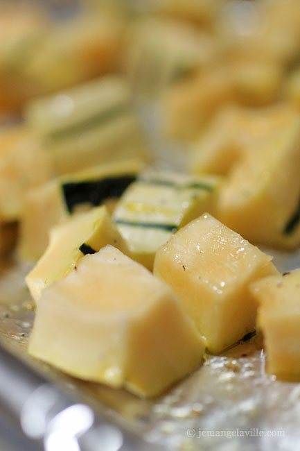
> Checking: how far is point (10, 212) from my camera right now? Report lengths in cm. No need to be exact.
Approximately 20 centimetres.
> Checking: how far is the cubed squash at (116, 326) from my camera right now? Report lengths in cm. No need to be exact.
Approximately 14 centimetres.
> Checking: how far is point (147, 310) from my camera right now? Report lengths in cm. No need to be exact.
Approximately 14 centimetres.
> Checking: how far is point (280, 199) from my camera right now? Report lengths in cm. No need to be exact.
Approximately 19 centimetres.
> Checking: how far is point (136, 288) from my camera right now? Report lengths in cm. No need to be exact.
Approximately 15 centimetres.
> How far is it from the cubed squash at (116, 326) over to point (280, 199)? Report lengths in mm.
It comes to 64 millimetres.
